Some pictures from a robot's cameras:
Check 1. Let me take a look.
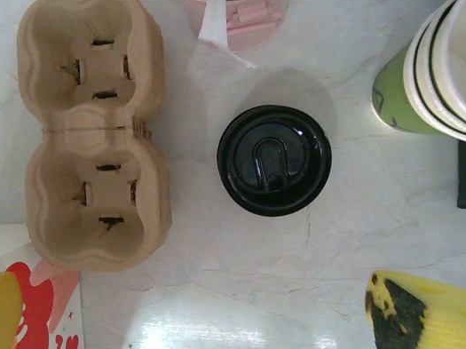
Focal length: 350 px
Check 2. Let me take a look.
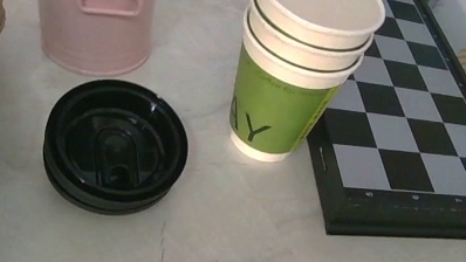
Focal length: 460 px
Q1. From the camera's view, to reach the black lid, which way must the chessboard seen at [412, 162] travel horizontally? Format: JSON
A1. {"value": "left"}

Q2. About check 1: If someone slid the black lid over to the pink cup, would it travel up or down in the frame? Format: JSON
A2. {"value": "up"}

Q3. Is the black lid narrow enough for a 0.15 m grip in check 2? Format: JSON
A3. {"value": true}

